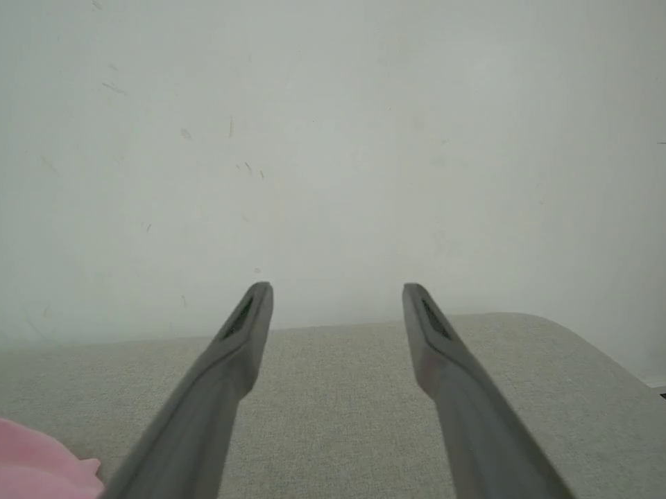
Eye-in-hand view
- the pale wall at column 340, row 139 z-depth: 489 millimetres
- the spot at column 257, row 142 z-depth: 483 millimetres
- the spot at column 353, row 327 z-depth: 459 millimetres
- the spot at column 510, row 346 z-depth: 405 millimetres
